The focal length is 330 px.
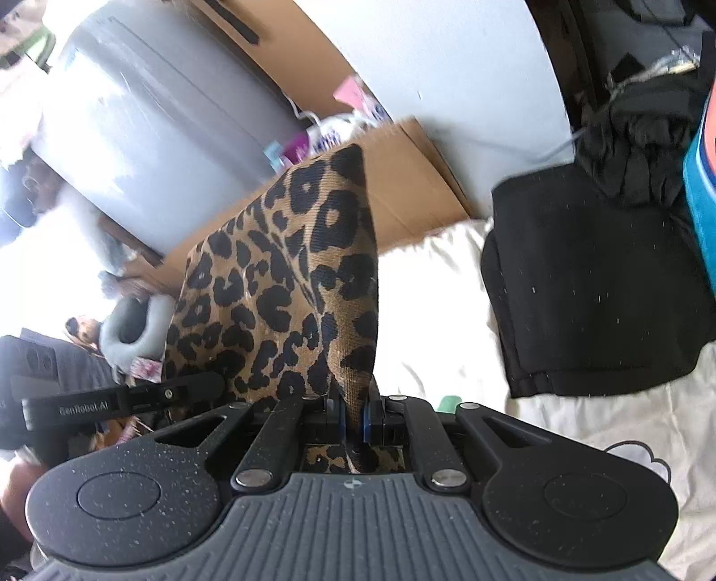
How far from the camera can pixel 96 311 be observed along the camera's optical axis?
83.9 cm

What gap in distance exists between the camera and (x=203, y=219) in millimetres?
674

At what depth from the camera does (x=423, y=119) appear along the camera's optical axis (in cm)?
38.6

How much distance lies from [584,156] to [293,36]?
579 mm

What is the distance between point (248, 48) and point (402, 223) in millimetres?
522

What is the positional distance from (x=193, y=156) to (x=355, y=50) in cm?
38.4

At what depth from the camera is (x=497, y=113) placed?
359 millimetres

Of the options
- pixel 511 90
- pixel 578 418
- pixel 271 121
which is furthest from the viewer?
pixel 271 121

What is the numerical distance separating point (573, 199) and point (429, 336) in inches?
10.69

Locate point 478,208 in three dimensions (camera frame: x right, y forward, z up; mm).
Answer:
(193, 495, 156)

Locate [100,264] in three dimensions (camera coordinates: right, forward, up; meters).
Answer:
(-0.697, 0.695, 0.108)

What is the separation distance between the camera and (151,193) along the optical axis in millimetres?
609

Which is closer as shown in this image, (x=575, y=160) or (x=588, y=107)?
(x=575, y=160)

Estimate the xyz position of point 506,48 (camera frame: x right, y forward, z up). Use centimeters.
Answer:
(17.7, 27.9, 30.6)

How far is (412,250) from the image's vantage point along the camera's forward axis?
0.526 m

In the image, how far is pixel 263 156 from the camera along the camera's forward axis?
0.620 metres

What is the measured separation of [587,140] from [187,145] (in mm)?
665

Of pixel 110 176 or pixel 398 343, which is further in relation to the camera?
pixel 110 176

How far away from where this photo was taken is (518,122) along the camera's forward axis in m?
0.362

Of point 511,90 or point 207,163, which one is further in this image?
point 207,163

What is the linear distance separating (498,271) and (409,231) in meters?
0.192

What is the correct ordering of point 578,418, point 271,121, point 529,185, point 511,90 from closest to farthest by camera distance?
point 578,418 → point 511,90 → point 529,185 → point 271,121

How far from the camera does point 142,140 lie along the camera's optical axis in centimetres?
49.0
